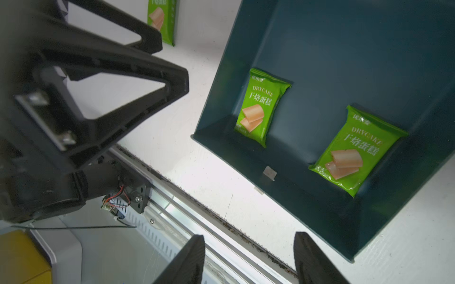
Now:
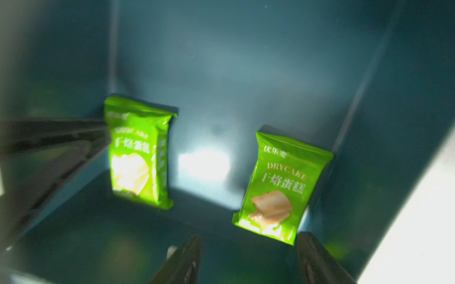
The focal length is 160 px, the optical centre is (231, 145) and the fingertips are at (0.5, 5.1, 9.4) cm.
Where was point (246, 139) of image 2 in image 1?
[336, 111]
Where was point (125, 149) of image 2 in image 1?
[254, 100]
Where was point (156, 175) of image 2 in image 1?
[267, 121]
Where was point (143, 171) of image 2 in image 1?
[260, 117]
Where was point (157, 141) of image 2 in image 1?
[277, 99]
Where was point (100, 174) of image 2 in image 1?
[226, 116]
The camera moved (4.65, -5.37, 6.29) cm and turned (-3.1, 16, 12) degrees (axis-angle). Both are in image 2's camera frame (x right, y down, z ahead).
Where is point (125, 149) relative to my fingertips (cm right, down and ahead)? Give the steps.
Same point in image 1: (254, 100)
Lens distortion: small
Without the rotation = (254, 100) rotated by (3.1, -16, -12) degrees = (198, 91)
Parallax in x = 198 − 125 = 73 px
Pixels from centre = 198 − 231 = -33 px
Depth = (focal length × move right − pixels from centre × move ahead) / parallax = (160 × 4.65 − (-33) × 6.29) / 73 = (744 − (-207.57)) / 73 = 951.57 / 73 = 13.0 cm
Right of the camera = (x − centre x) × depth / focal length = (125 − 231) × 13.0 / 160 = -8.6 cm
Down from the camera = (y − centre y) × depth / focal length = (149 − 145) × 13.0 / 160 = 0.3 cm
From the fingertips = (right, down, depth) − fingertips = (-8.6, 0.3, 13.0) − (0.5, 5.1, 9.4) = (-9.1, -4.8, 3.6) cm
Between the fingers? no
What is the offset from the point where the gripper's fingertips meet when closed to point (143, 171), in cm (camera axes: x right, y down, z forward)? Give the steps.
Same point in image 1: (260, 117)
Lens distortion: small
Without the rotation = (260, 117) rotated by (3.1, -16, -12) degrees = (208, 107)
Parallax in x = 208 − 143 = 65 px
Pixels from centre = 208 − 231 = -23 px
Depth = (focal length × move right − pixels from centre × move ahead) / parallax = (160 × 4.65 − (-23) × 6.29) / 65 = (744 − (-144.67)) / 65 = 888.67 / 65 = 13.7 cm
Right of the camera = (x − centre x) × depth / focal length = (143 − 231) × 13.7 / 160 = -7.5 cm
Down from the camera = (y − centre y) × depth / focal length = (171 − 145) × 13.7 / 160 = 2.2 cm
From the fingertips = (right, down, depth) − fingertips = (-7.5, 2.2, 13.7) − (0.5, 5.1, 9.4) = (-8.0, -2.9, 4.3) cm
Between the fingers? no
